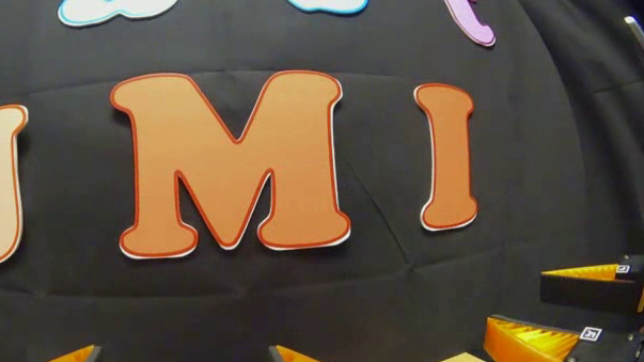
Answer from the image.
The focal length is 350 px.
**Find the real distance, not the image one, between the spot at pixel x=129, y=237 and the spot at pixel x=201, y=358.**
28.1cm

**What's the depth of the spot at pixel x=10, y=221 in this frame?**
36.3cm

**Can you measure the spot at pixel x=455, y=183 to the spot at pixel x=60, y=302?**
75.0cm

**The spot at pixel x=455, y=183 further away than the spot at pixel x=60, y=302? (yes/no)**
Yes

